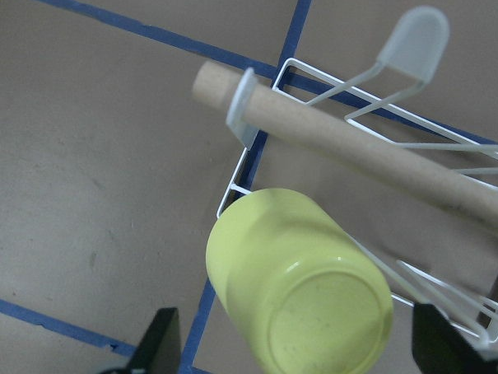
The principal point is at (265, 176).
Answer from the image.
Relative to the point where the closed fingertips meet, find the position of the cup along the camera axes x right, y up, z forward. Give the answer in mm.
(4, 13, -25)
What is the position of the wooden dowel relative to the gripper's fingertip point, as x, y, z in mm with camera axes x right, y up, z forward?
(0, 74, -38)
